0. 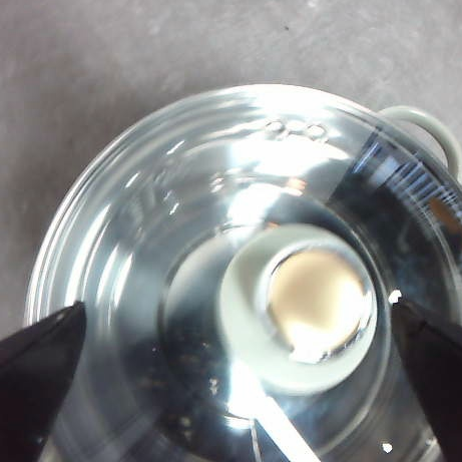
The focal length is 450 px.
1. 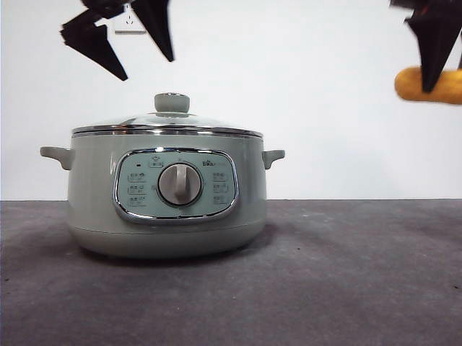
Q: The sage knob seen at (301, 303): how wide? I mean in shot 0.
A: approx. 7.1 cm
